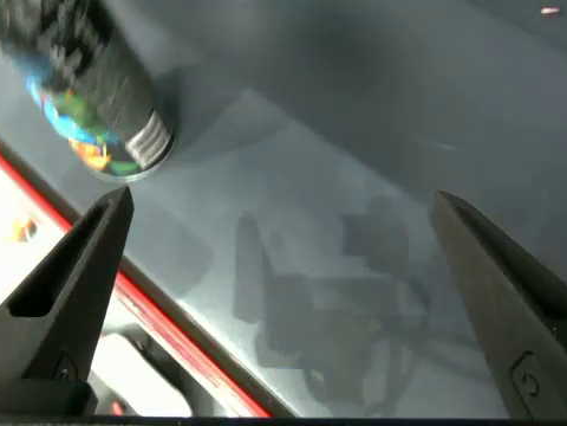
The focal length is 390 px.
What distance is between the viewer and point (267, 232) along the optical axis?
0.250 meters

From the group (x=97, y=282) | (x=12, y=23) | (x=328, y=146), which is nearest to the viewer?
(x=97, y=282)

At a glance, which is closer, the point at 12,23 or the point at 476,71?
the point at 12,23

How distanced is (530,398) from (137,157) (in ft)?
0.752

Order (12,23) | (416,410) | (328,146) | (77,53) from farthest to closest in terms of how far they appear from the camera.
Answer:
(328,146), (416,410), (77,53), (12,23)

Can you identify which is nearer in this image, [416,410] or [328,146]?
[416,410]

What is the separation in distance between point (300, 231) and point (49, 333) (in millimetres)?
189

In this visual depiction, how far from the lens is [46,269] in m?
0.083

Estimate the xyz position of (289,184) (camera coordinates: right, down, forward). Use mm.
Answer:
(4, -20, 261)

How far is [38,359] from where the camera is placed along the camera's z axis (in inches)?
2.58

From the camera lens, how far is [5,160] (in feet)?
0.857

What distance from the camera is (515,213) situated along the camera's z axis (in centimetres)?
25.4

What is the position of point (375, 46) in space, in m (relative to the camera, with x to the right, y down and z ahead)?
(0.068, -0.126, 0.296)

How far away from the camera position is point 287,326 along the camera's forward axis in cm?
23.1

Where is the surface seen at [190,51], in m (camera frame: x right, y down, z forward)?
(-0.073, -0.127, 0.297)

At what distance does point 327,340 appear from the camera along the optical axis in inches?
8.98

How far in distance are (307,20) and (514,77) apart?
15.7 cm

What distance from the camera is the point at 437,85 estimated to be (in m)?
0.284

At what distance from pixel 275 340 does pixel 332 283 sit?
0.048 m

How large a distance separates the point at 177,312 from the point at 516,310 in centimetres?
19.2

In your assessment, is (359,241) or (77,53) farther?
(359,241)

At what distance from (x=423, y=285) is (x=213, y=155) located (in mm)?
160

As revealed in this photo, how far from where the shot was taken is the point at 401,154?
268 mm
